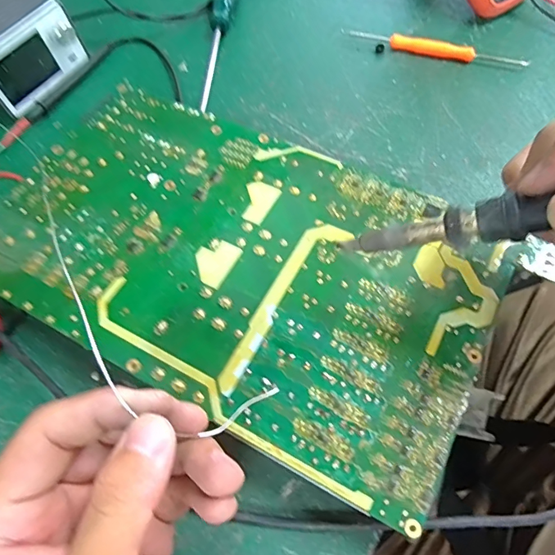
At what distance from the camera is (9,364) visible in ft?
1.046

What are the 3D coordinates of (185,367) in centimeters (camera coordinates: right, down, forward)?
(-5.3, 5.2, 26.8)

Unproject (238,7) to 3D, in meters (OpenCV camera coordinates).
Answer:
(-0.041, -0.289, 0.474)

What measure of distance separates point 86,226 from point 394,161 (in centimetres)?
24.3

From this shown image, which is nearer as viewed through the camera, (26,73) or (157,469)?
(157,469)

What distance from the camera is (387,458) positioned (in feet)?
0.774

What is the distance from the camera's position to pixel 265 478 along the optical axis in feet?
0.884

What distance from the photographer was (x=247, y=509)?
0.860 feet

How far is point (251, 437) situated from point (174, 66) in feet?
1.200

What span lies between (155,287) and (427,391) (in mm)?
176

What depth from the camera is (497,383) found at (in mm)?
515

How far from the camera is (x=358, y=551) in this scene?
0.818 ft

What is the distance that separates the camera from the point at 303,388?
25.6 centimetres

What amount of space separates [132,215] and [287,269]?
0.120 meters

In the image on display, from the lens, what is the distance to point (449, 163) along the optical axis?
362 mm

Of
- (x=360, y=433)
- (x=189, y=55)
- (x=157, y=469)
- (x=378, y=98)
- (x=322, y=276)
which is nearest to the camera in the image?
(x=157, y=469)

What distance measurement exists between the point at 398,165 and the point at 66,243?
0.259m

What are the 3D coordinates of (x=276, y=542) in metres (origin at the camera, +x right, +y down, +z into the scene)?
(0.000, 0.145, 0.254)

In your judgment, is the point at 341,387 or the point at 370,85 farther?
the point at 370,85

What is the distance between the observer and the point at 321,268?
28.9 centimetres

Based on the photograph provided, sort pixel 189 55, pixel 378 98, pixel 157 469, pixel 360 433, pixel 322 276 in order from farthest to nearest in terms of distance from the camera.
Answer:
pixel 189 55, pixel 378 98, pixel 322 276, pixel 360 433, pixel 157 469

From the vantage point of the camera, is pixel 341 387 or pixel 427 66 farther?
pixel 427 66
